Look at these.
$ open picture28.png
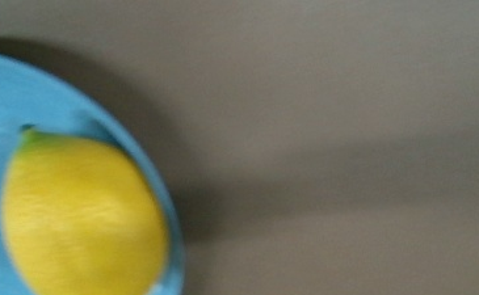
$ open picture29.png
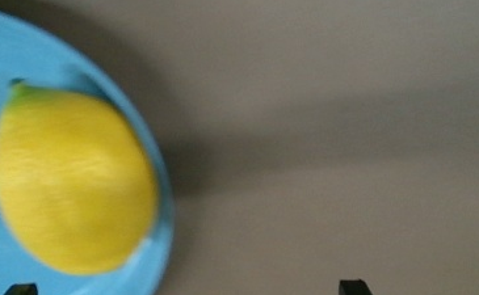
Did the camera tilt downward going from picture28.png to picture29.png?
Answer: yes
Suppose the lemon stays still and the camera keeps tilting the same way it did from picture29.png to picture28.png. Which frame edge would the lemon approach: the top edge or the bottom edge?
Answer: the bottom edge
